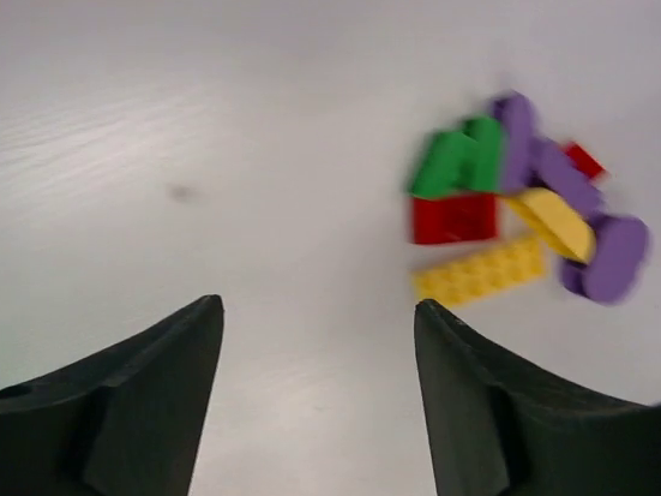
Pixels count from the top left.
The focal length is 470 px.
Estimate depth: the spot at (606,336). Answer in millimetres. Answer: 359
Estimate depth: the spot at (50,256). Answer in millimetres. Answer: 301
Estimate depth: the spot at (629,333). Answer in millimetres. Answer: 361
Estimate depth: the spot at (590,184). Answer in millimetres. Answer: 310
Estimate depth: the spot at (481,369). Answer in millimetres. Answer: 88
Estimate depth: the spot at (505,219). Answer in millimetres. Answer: 334
